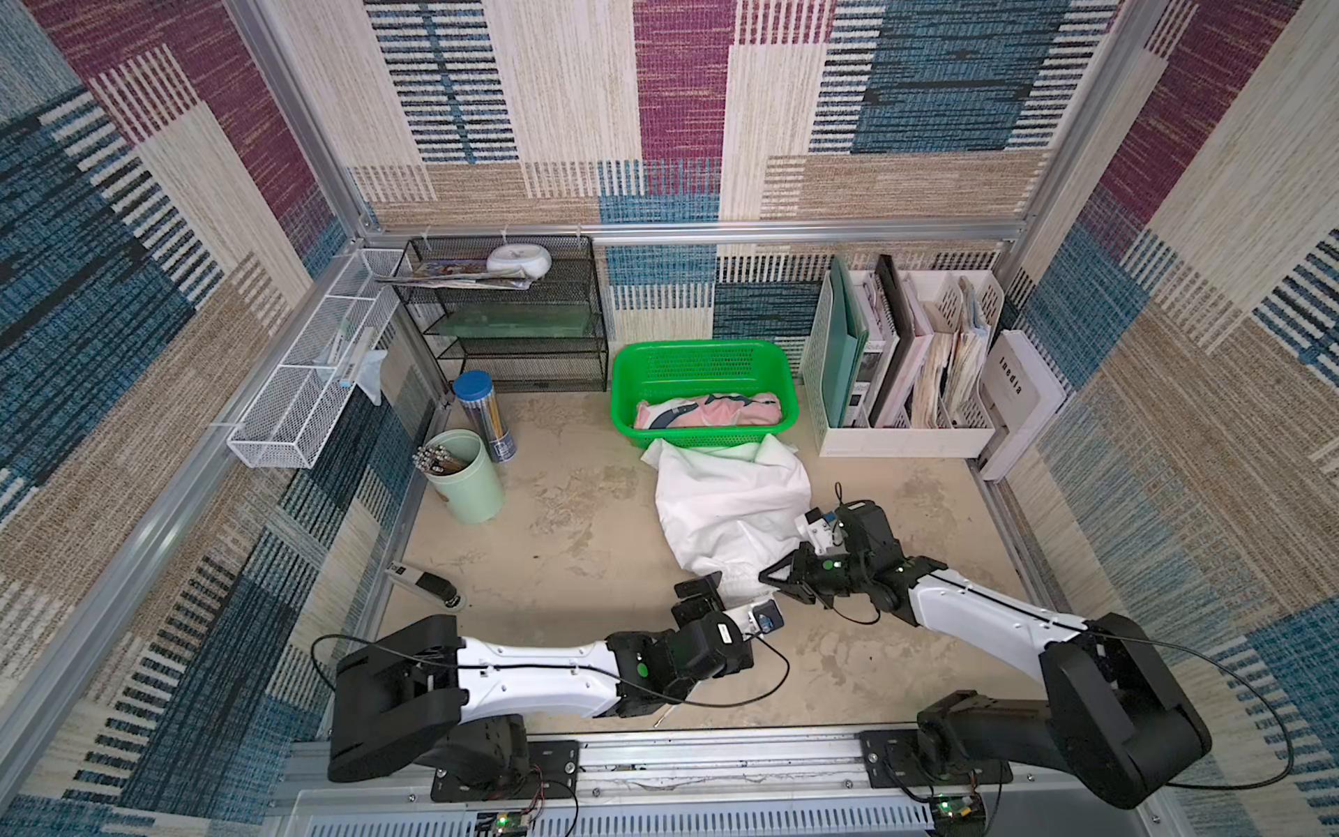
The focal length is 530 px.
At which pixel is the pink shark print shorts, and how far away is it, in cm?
(720, 409), 107.2 cm
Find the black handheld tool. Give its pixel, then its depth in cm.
(441, 588), 87.2 cm
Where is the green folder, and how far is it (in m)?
(845, 344), 0.878 m
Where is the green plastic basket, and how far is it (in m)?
(715, 393), 1.098 m
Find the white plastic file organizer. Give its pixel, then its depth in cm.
(928, 390), 101.1 cm
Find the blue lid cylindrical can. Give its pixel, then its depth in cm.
(473, 389), 94.1 cm
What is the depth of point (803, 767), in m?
0.76
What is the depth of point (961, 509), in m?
1.01
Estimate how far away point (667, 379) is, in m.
1.22
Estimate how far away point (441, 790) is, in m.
0.73
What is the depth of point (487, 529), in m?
1.01
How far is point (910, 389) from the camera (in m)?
1.02
